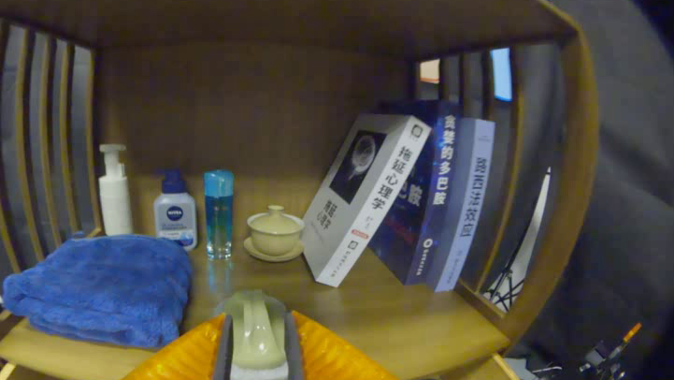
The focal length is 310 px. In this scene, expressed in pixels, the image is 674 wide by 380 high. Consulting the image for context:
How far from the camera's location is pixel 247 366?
0.19 metres

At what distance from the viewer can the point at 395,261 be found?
424 millimetres

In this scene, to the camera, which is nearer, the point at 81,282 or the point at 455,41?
the point at 81,282

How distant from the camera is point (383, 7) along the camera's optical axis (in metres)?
0.27

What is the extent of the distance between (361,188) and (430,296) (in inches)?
7.32

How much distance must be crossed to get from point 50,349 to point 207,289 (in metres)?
0.21

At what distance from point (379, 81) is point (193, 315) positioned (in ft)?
1.59

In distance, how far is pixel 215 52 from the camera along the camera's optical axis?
15.88 inches

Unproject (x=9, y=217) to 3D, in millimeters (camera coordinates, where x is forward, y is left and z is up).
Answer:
(165, 308, -28)

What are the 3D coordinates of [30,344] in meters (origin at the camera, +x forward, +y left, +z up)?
(0.136, 0.272, -0.171)

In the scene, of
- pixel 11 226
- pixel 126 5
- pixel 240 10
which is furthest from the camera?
pixel 240 10

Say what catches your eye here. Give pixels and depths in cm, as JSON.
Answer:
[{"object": "white pump bottle", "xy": [115, 190], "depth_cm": 34.5}, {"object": "countertop", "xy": [404, 319], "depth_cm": 31.8}, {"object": "blue bottle", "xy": [219, 212], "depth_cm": 38.7}, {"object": "folded blue towel", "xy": [100, 289], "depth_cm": 19.2}, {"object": "squat white-and-blue bottle", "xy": [175, 218], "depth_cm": 38.6}, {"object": "saucer", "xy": [275, 255], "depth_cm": 41.1}]

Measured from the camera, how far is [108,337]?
7.05 inches

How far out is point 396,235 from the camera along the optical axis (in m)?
0.43

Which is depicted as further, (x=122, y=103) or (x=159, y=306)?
(x=122, y=103)

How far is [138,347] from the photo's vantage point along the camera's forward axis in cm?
19.9

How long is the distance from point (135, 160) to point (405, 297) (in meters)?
0.46

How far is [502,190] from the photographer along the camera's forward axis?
32.5cm
